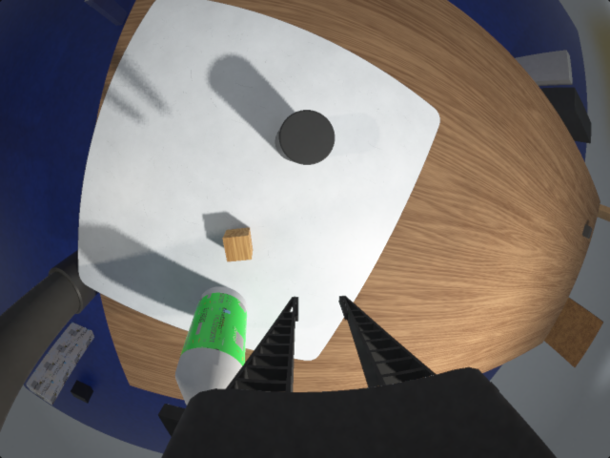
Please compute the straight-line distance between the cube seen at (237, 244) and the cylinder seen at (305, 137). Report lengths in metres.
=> 0.137 m.
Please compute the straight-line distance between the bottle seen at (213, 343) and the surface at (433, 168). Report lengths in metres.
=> 0.343 m.
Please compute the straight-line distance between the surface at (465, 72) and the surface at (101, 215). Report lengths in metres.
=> 0.569 m.
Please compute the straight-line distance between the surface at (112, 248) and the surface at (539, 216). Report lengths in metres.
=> 0.858 m.
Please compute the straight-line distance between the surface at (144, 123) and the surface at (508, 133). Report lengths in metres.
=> 0.570 m.
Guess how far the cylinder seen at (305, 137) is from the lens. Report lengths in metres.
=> 0.176 m.
